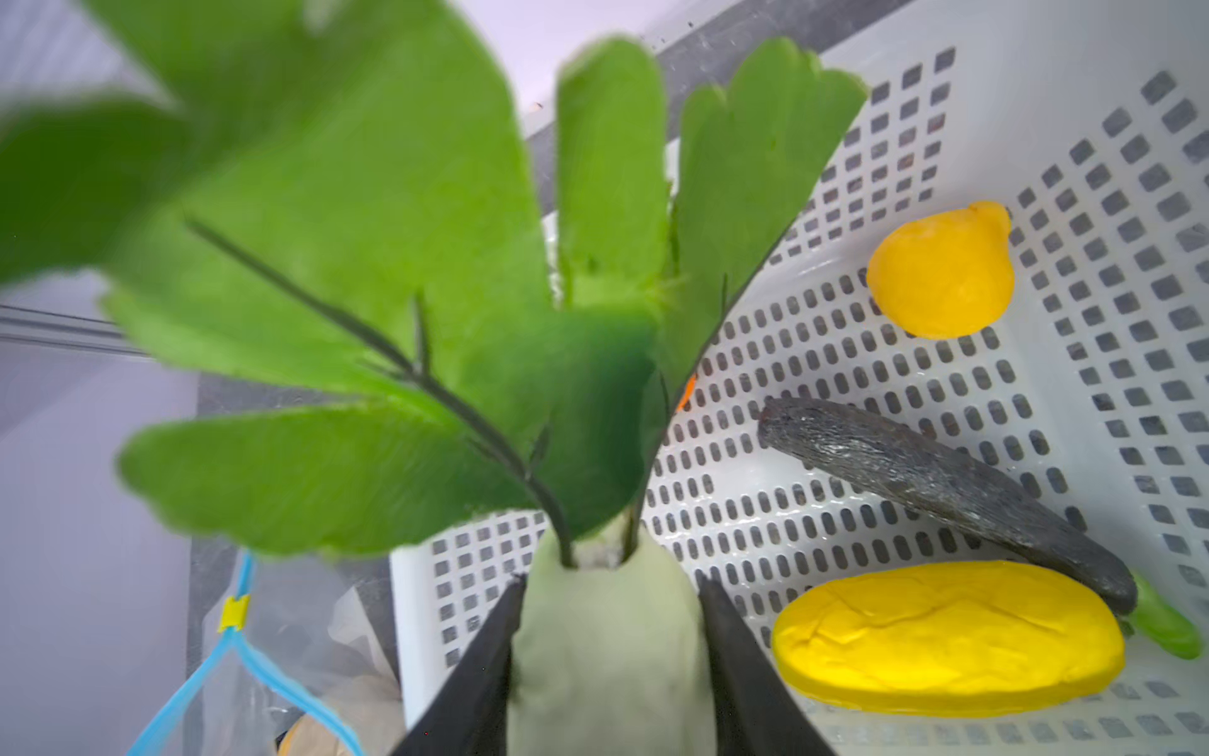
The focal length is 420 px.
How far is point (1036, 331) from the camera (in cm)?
19.7
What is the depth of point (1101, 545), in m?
0.17
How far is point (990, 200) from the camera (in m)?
0.20
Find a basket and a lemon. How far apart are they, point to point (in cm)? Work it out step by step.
Basket: at (1034, 106), depth ≈ 15.6 cm
Lemon: at (942, 279), depth ≈ 17.2 cm
Offset in the image plane ≈ 6.1 cm
Depth offset = 17.2 − 15.6 = 1.6 cm
Total distance = √(offset in the image plane² + depth offset²) = √(6.1² + 1.6²) = 6.3 cm
